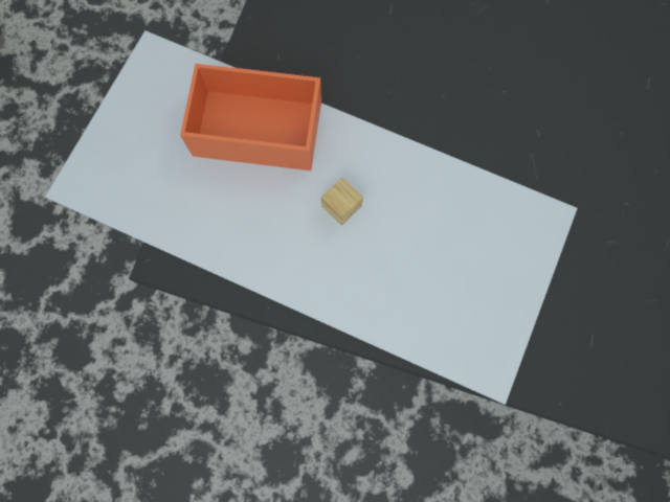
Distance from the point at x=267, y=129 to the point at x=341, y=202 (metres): 0.152 m
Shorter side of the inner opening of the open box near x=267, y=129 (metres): 0.088 m
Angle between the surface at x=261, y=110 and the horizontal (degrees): 0 degrees
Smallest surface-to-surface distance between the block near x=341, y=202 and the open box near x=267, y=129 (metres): 0.044 m
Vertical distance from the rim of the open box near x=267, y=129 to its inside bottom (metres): 0.059 m
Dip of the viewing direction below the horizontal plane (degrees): 76 degrees
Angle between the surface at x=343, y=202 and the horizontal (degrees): 0 degrees
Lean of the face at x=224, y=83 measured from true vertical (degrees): 0 degrees
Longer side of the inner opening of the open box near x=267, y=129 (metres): 0.148 m
